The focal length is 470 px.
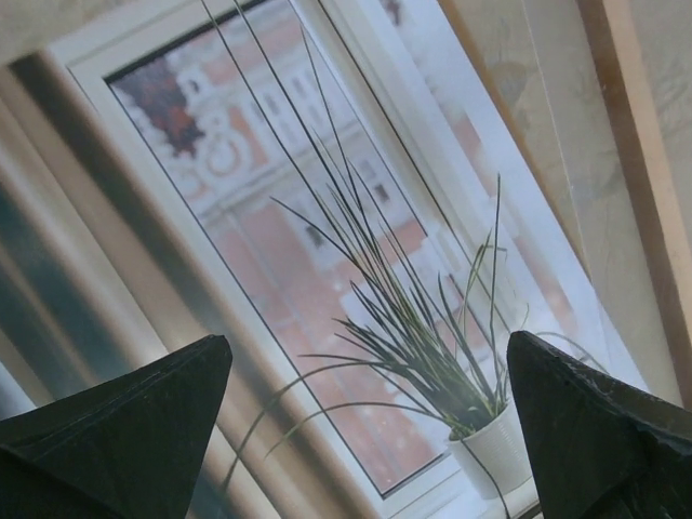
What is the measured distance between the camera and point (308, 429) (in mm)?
255

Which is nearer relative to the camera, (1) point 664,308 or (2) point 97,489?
(2) point 97,489

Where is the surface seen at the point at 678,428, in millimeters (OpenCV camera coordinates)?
(52, 26, 67)

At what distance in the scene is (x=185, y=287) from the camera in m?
0.246

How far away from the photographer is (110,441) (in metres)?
0.088

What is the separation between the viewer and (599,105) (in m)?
0.261

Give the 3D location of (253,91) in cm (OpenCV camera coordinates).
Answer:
(-4.6, -8.5, 24.2)

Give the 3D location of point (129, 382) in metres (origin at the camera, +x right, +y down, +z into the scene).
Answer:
(-0.046, 0.026, 0.104)

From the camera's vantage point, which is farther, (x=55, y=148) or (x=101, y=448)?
(x=55, y=148)

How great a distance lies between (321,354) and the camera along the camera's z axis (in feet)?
0.830

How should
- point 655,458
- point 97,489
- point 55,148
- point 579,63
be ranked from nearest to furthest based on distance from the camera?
point 655,458
point 97,489
point 55,148
point 579,63

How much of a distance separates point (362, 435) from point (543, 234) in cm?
15.3

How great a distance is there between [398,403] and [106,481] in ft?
0.624

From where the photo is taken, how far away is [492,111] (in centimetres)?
25.1

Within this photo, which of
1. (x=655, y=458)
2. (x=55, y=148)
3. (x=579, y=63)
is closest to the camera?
(x=655, y=458)

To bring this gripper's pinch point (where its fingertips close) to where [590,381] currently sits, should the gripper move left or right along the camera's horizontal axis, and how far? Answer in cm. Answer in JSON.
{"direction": "right", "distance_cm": 4.5}

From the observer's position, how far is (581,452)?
0.088 meters

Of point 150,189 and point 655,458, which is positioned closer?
point 655,458

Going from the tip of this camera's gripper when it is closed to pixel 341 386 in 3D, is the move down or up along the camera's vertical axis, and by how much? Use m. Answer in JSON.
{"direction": "down", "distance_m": 0.043}

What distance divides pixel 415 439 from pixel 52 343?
19.5 cm

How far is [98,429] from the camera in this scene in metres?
0.084

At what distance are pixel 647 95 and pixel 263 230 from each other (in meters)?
0.239

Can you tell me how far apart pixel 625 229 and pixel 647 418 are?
0.232 m

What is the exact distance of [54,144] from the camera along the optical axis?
0.237 metres

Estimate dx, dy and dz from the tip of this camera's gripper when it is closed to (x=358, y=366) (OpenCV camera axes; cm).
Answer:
(0.0, 3.2, 10.7)

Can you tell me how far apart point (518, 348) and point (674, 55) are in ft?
0.809

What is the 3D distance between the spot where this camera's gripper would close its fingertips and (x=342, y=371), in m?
0.112
